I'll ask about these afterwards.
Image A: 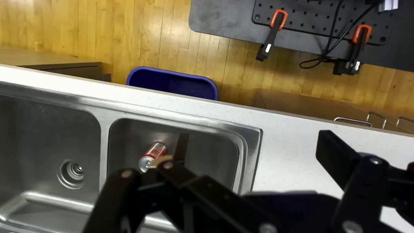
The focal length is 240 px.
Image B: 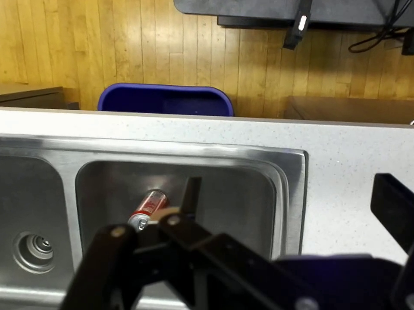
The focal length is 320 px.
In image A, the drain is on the left.
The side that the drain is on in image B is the left.
